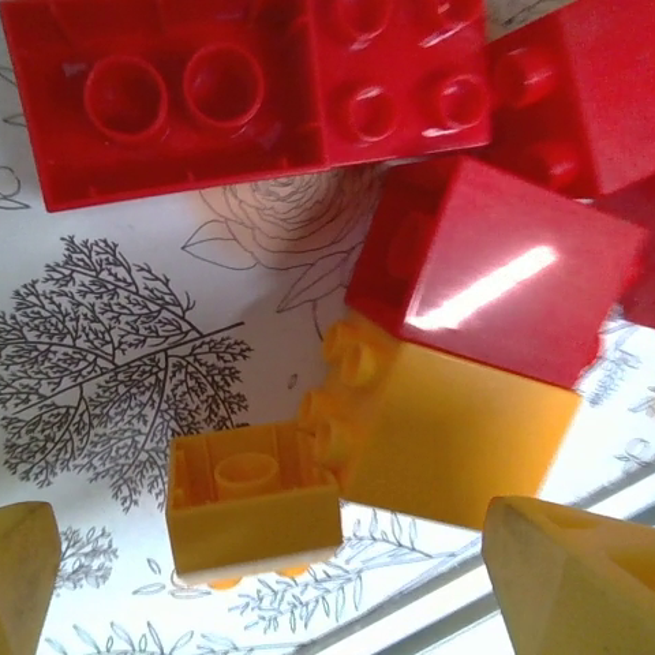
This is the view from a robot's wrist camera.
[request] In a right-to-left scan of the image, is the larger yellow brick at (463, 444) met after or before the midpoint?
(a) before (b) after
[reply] (a)
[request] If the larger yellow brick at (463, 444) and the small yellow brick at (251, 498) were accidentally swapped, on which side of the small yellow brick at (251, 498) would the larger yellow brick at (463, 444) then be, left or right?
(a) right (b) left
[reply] (b)
